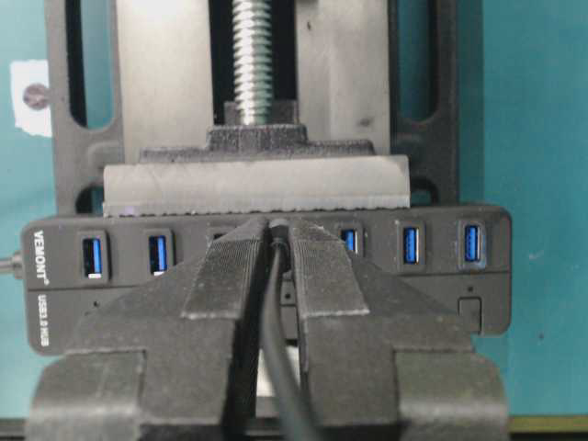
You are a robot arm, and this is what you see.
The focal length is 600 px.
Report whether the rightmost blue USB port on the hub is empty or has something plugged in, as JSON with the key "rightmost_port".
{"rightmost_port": "empty"}
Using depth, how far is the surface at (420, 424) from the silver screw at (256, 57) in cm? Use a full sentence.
The vector from the surface at (420, 424) to the silver screw at (256, 57) has a length of 13.7 centimetres.
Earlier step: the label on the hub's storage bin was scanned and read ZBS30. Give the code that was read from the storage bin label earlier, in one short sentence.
The storage bin label read ZBS30.
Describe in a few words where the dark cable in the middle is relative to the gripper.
between the gripper's fingers
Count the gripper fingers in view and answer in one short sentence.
There are two gripper fingers.
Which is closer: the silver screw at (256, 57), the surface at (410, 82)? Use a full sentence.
When the silver screw at (256, 57) and the surface at (410, 82) are compared by distance to the camera, the closer is the silver screw at (256, 57).
